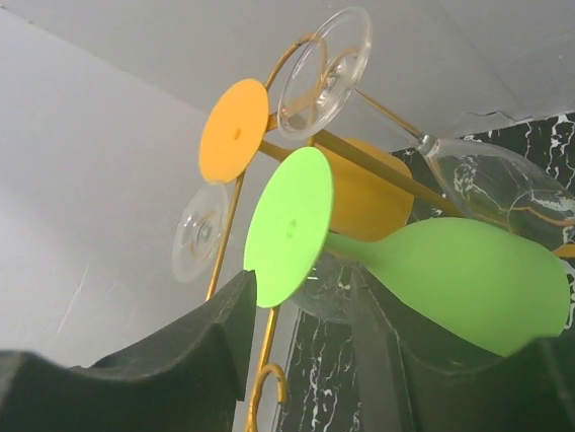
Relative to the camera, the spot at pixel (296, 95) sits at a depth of 9 in.
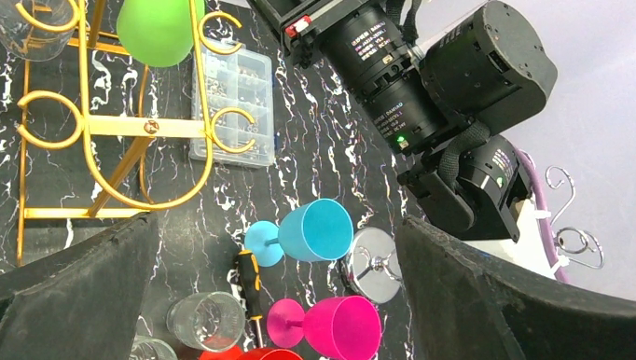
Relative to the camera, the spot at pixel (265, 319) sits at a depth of 25 in.
